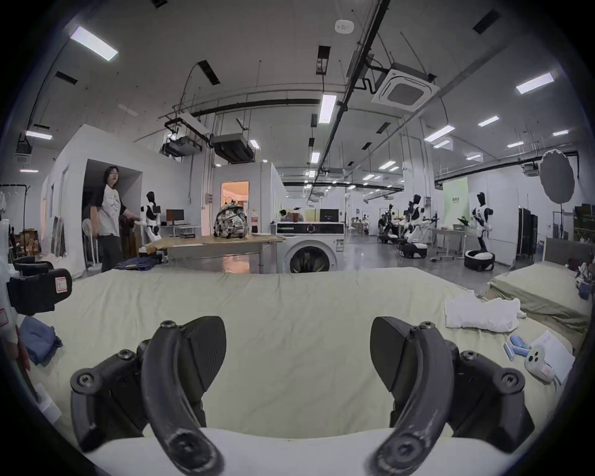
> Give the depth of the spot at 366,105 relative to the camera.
~489 centimeters
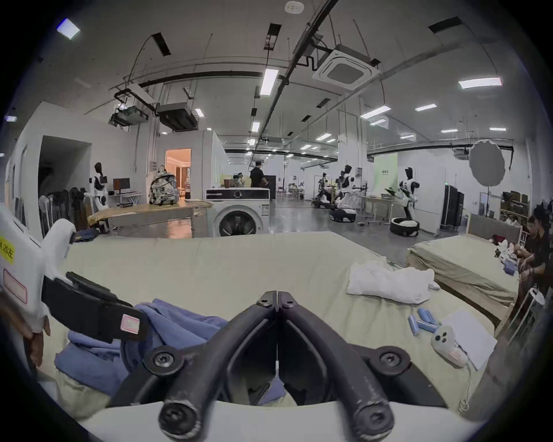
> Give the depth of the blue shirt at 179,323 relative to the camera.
~29 centimeters
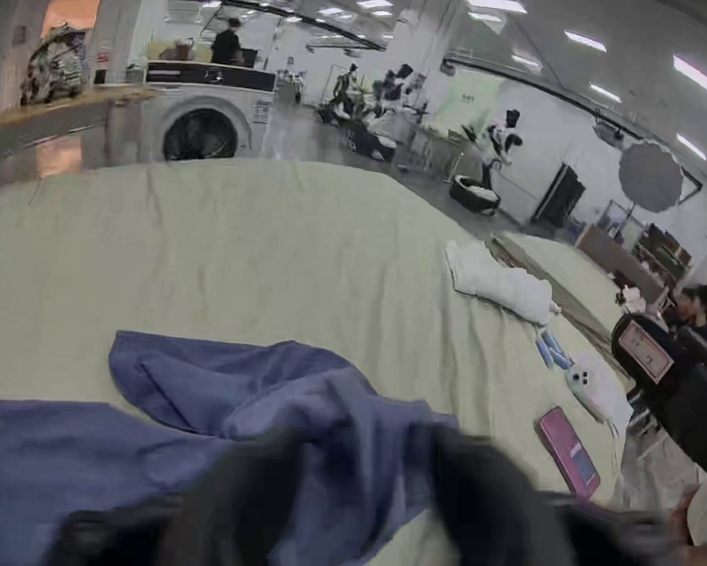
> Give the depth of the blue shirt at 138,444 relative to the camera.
~18 centimeters
